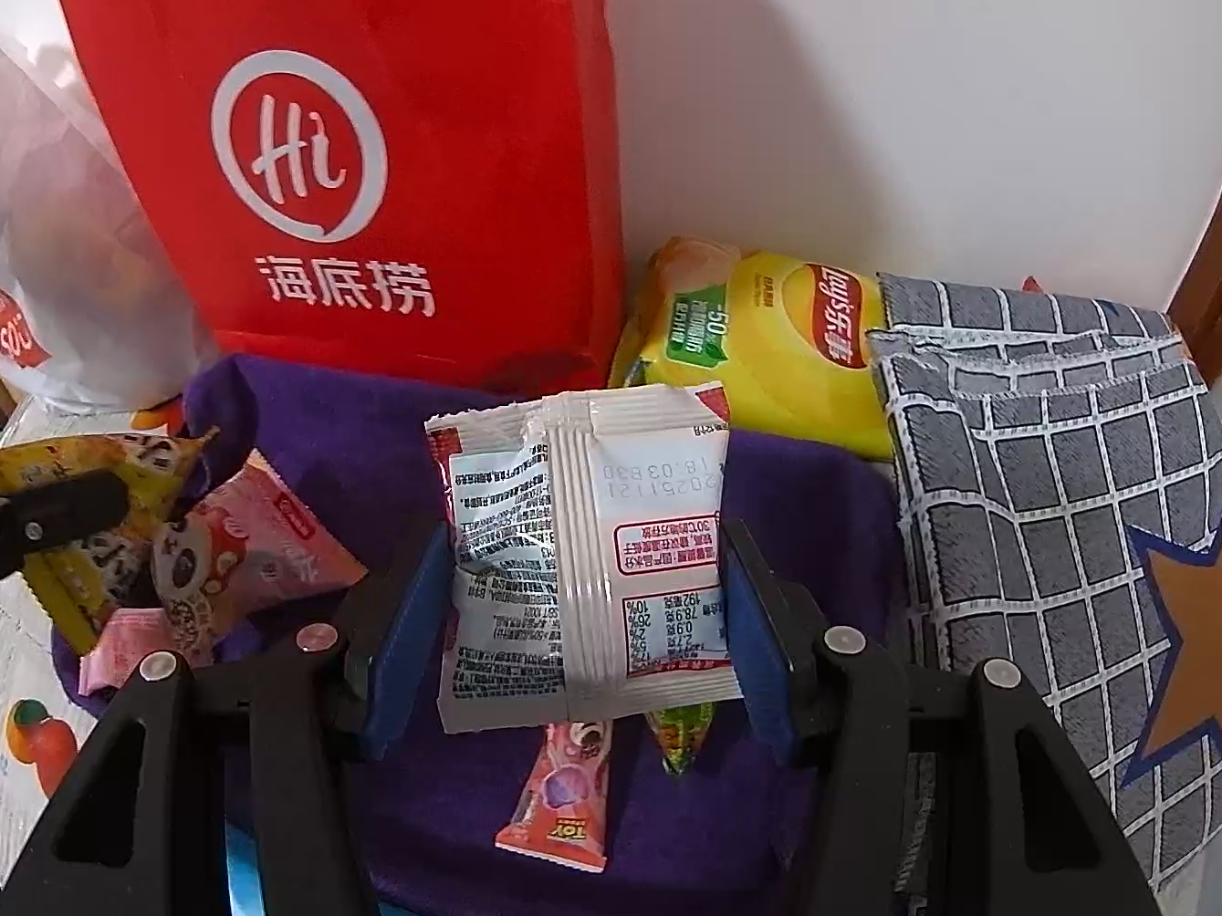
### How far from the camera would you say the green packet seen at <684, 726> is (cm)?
15.4 centimetres

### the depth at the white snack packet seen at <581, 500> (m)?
0.108 metres

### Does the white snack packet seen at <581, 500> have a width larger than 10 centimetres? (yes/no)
No

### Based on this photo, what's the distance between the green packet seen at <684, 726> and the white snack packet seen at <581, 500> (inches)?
4.1 inches

